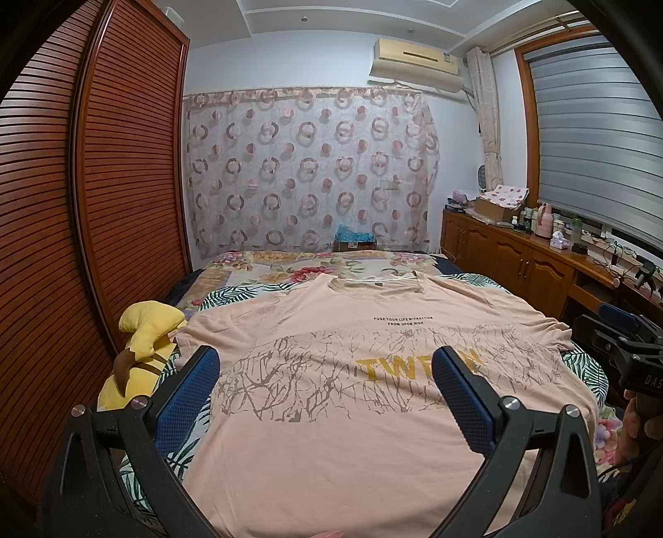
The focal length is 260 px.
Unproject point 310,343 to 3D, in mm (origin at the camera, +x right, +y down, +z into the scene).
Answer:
(-21, 85, 332)

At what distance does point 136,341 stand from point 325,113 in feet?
6.754

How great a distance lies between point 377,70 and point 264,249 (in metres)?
1.831

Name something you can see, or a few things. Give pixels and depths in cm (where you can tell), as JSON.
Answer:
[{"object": "slatted wooden wardrobe", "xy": [83, 206]}, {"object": "yellow plush toy", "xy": [140, 343], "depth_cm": 38.0}, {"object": "bed", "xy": [289, 269], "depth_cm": 134.7}, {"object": "peach T-shirt", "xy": [331, 414], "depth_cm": 22.5}]

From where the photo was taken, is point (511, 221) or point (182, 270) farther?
point (511, 221)

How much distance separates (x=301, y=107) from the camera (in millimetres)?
1735

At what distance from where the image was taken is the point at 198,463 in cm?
15.9

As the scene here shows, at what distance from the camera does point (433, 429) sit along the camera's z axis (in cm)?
19.8

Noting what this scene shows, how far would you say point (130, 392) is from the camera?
0.984ft

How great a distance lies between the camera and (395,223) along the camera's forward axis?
2.132 meters

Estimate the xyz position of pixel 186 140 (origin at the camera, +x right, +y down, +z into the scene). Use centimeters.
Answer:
(-117.9, -118.1, 170.1)

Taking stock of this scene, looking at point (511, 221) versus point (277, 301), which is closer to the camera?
point (277, 301)

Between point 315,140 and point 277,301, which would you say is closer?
point 277,301

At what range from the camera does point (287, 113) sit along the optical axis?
5.724ft

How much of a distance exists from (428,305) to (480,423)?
0.393 m

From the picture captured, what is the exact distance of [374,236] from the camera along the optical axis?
2.169 m

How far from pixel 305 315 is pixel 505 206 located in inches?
70.71

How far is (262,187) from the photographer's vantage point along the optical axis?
1962mm
